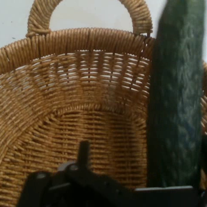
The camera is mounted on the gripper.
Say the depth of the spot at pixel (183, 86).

6.4 in.

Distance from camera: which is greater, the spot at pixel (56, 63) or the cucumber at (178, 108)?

The spot at pixel (56, 63).

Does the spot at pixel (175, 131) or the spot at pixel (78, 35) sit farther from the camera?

The spot at pixel (78, 35).

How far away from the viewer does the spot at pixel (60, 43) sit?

10.1 in.

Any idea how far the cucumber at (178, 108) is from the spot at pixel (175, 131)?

0.6 in.

